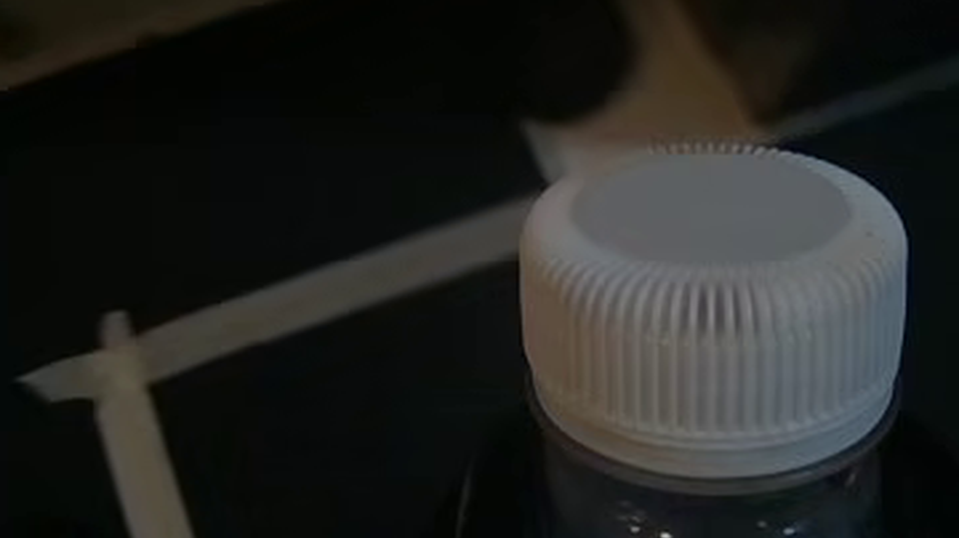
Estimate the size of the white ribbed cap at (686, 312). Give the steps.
Physical size ≈ 2.8 cm
Endpoints: (523, 312), (904, 312)
Apparent size = 904 - 523 = 381 px
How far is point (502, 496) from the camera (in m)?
0.079
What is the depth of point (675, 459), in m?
0.073
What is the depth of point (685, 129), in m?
0.611
